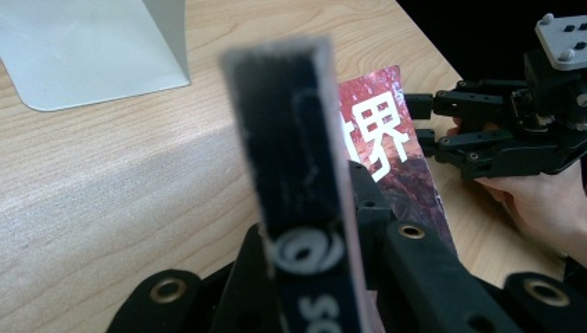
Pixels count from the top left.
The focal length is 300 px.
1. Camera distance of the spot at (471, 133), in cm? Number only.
21.8
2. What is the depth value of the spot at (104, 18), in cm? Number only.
18.7
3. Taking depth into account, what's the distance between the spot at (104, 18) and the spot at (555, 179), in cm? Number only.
33.7
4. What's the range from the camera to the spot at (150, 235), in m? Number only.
0.147
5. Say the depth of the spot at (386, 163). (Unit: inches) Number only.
6.7
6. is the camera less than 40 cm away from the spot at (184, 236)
Yep
